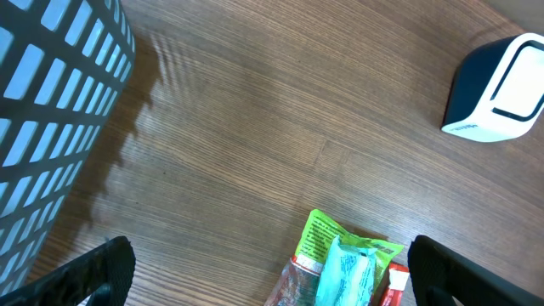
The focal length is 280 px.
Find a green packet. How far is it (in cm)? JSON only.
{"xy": [321, 229], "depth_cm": 33.6}
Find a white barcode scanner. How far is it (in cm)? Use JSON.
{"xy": [495, 102], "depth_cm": 32.3}
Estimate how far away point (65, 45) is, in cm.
15.8
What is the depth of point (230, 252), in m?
0.337
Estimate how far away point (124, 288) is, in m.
0.090
